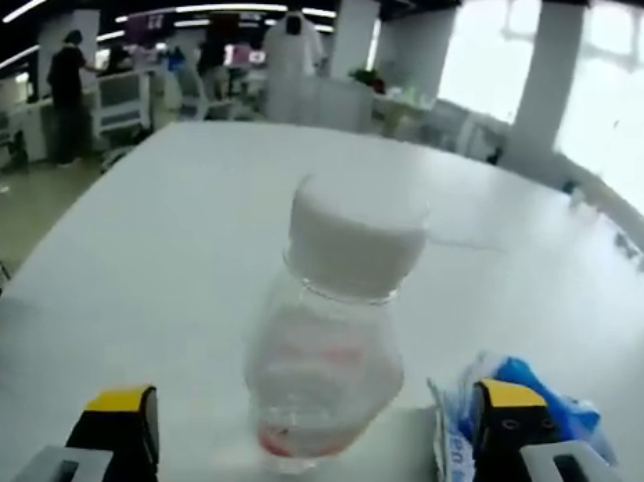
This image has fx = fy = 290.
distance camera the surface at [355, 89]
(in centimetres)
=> approx. 115.3 cm
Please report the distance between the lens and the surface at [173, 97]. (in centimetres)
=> approx. 311.9 cm
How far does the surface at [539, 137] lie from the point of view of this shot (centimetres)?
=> approx. 219.3 cm
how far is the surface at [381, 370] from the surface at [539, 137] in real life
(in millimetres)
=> approx. 3195 mm
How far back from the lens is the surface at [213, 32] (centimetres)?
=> approx. 236.3 cm
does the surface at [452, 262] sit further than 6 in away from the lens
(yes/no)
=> yes
